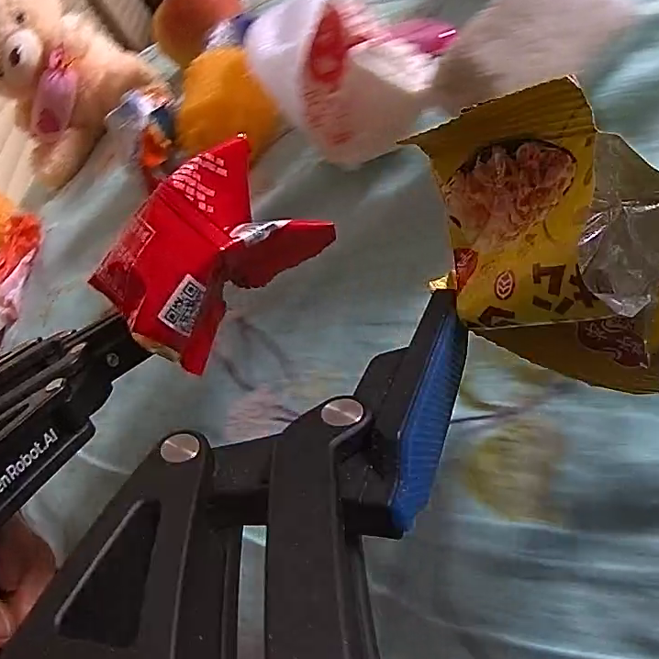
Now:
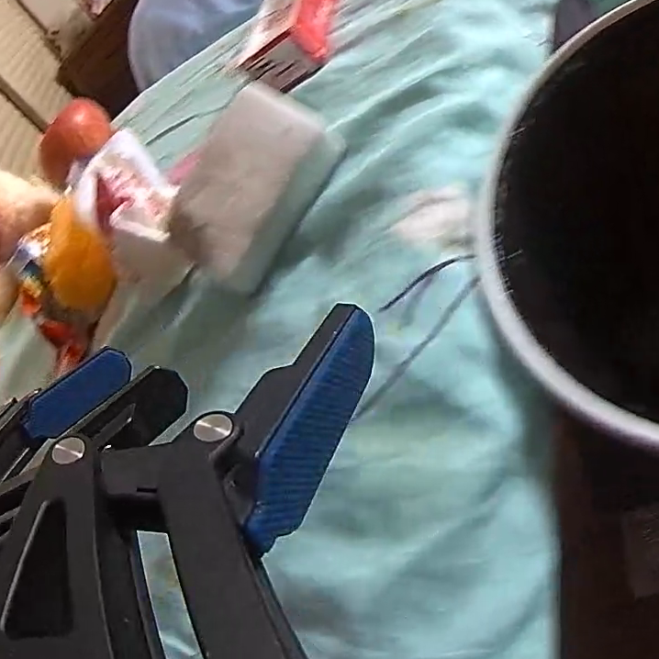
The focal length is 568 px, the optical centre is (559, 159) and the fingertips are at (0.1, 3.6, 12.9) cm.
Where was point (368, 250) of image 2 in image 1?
out of view
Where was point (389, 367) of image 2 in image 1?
out of view
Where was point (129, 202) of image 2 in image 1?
[374, 42]
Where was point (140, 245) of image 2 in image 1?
[379, 92]
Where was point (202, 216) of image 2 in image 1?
[497, 64]
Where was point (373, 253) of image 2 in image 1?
out of view
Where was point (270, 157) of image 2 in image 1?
[583, 24]
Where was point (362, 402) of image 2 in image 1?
out of view
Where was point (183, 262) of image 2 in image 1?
[429, 121]
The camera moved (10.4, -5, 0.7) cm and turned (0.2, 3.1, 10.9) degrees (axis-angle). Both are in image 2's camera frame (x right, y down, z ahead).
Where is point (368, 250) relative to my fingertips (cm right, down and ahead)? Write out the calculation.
Same point in image 1: out of view, so can't triangulate
Estimated depth ≈ 19.1 cm
Right of the camera ≈ -6.8 cm
Down from the camera ≈ 3.2 cm
From the fingertips = (right, down, depth) − fingertips = (-6.8, 3.2, 19.1) − (0.1, 3.6, 12.9) = (-6.9, -0.4, 6.2) cm
Between the fingers? no
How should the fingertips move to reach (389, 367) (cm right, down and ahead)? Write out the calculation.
Same point in image 1: out of view, so can't triangulate
Estimated depth ≈ 15.6 cm
Right of the camera ≈ -5.1 cm
Down from the camera ≈ 6.2 cm
From the fingertips = (right, down, depth) − fingertips = (-5.1, 6.2, 15.6) − (0.1, 3.6, 12.9) = (-5.2, 2.6, 2.7) cm
Between the fingers? no
